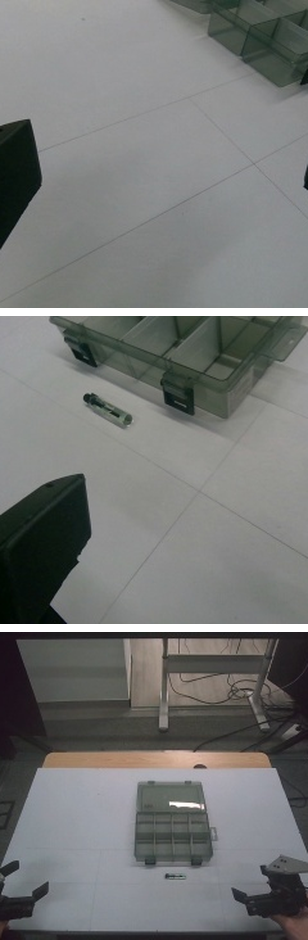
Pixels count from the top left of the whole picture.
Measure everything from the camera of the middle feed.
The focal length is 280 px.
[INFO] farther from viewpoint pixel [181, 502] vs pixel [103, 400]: Pixel [103, 400]
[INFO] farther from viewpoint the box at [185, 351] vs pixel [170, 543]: The box at [185, 351]
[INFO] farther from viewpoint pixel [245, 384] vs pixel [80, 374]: Pixel [80, 374]
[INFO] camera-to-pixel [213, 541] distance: 169 millimeters
